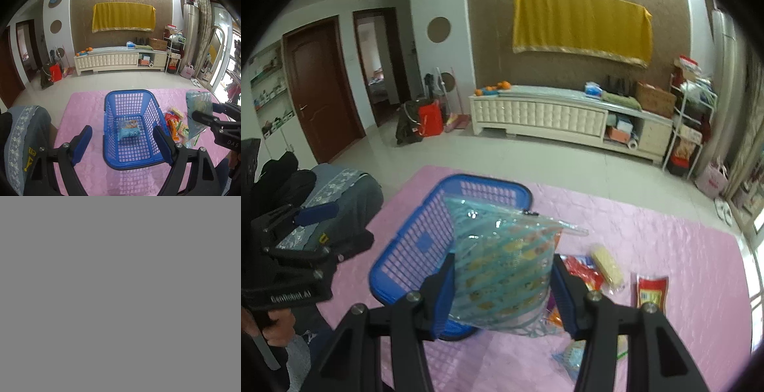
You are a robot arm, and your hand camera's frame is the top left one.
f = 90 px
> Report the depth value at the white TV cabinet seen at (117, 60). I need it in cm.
Approx. 150 cm
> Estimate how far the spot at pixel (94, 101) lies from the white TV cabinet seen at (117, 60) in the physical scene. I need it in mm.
Approx. 1239 mm
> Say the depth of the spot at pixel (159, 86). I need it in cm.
Approx. 135 cm
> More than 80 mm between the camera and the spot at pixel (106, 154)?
Yep
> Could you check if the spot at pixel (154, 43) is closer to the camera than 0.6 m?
Nope
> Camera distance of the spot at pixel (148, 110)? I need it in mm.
Approx. 364 mm
